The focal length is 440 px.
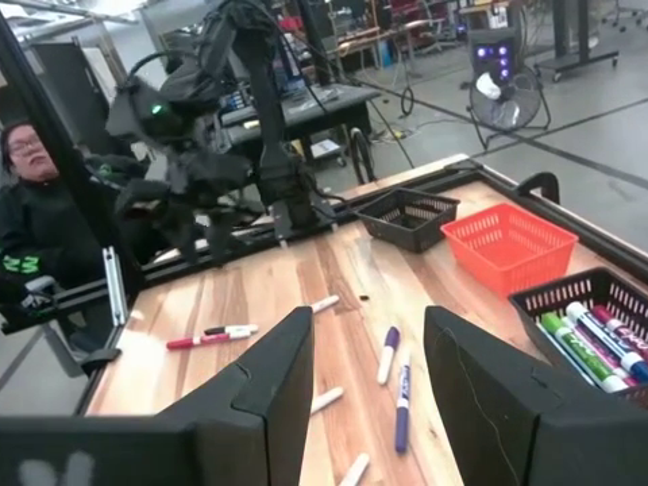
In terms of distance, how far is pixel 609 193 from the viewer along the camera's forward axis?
236.0cm

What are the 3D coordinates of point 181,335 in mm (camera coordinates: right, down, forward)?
(-223, 145, 686)

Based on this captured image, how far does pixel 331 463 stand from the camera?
1.357 ft

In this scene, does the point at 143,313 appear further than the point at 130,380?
Yes

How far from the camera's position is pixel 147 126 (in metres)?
0.522

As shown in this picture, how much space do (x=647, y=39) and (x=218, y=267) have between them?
19.589ft

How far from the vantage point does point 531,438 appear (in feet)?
0.198

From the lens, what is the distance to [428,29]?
529.1 centimetres

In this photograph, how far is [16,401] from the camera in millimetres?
2218

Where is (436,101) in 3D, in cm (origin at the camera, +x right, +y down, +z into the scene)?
(121.2, -151.6, 470.0)

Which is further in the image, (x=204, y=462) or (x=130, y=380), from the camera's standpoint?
(x=130, y=380)

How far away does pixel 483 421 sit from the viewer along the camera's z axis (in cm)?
7.4

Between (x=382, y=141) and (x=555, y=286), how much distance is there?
3.705 m

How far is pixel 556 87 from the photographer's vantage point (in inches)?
168.22

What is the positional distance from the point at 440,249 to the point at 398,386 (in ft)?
0.950

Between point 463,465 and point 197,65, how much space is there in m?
0.629

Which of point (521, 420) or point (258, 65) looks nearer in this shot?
point (521, 420)

